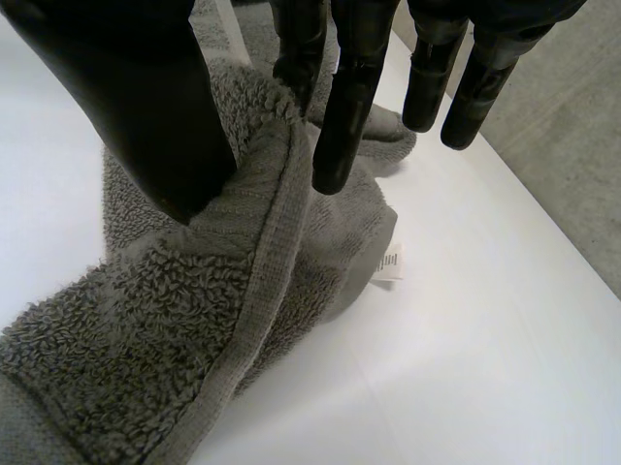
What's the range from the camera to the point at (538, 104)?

~62.8 centimeters

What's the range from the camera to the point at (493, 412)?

~31.4 centimeters

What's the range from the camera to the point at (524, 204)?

~59.6 centimeters

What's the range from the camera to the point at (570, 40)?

~59.0 centimeters

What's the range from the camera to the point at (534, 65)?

~62.9 centimeters

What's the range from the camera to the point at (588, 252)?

~58.7 centimeters

